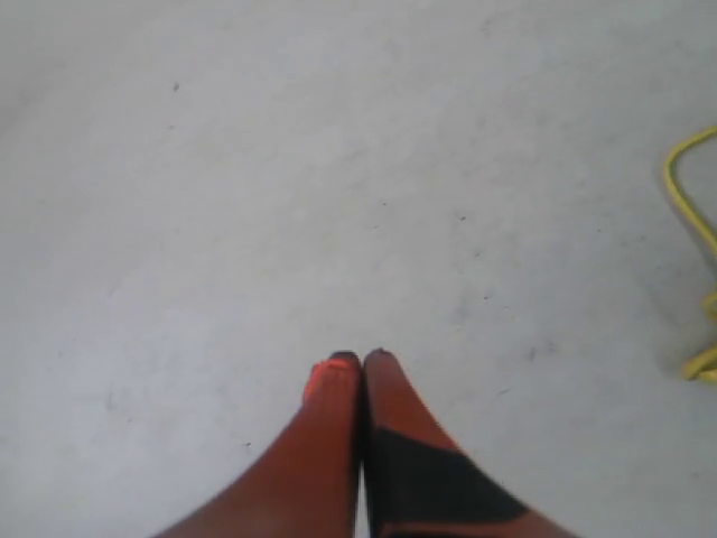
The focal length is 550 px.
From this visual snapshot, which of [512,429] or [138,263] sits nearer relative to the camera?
[512,429]

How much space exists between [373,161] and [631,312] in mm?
170

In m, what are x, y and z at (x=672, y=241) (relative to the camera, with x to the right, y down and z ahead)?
(0.180, -0.002, 0.317)

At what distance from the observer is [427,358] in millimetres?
316

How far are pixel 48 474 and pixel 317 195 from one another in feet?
0.729

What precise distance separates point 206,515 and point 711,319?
32.7 cm

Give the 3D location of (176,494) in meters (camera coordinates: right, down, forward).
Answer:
(-0.101, 0.141, 0.313)

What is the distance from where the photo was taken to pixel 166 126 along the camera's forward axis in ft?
1.131

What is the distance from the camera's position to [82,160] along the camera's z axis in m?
0.345

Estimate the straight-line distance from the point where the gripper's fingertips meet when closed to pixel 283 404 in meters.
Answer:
0.210

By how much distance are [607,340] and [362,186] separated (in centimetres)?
16.4

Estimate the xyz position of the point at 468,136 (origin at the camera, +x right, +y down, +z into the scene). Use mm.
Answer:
(68, -65, 333)

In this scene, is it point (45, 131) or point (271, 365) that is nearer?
point (271, 365)

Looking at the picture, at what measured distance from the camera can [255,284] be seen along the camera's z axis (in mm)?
327

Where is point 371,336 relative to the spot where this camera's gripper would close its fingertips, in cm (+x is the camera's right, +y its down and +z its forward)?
(0.7, 2.2, 19.9)

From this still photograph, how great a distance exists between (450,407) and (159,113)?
0.818ft

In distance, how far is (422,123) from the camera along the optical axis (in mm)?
336

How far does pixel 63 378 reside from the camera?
0.326 meters

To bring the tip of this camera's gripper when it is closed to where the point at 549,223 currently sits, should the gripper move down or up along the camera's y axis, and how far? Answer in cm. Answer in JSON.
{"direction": "up", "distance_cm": 4.4}

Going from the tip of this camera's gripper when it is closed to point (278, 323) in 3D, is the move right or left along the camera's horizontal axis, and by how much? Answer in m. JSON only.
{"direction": "left", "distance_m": 0.048}

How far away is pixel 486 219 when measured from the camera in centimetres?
32.5

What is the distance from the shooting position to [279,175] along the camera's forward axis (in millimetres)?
336

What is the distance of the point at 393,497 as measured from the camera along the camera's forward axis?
0.067 metres

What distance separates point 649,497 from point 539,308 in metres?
0.113
